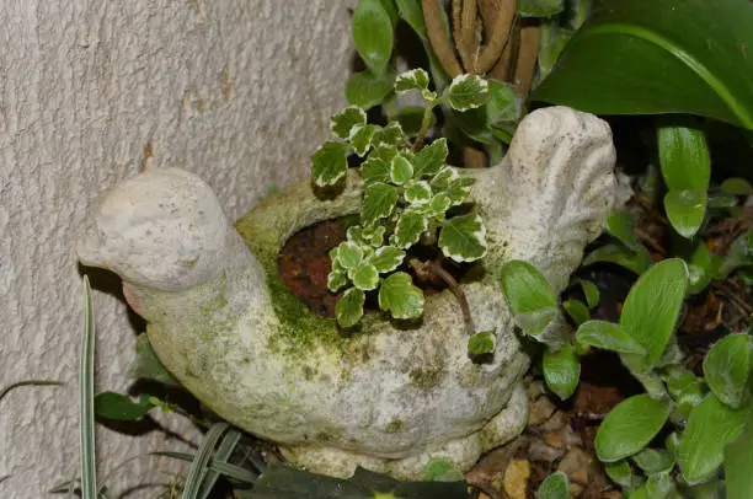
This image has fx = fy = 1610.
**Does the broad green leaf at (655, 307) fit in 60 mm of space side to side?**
yep

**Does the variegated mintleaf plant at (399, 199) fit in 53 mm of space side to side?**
nope

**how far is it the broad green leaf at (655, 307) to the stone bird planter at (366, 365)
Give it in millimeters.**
168 mm

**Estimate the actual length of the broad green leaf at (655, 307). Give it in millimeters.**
Around 61 mm long.

